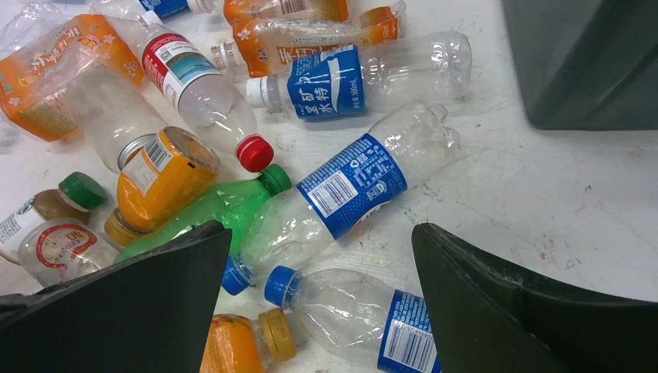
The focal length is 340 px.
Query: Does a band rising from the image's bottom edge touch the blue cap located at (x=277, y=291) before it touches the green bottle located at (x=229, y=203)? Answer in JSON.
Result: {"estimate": "yes"}
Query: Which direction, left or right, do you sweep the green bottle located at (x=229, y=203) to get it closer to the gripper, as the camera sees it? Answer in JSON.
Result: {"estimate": "right"}
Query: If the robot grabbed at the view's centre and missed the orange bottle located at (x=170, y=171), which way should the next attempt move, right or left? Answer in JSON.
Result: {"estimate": "left"}
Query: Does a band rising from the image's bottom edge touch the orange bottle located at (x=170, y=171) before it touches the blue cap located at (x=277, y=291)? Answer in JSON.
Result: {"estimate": "no"}
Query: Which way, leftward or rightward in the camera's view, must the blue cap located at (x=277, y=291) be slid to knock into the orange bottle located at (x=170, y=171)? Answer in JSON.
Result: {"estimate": "leftward"}
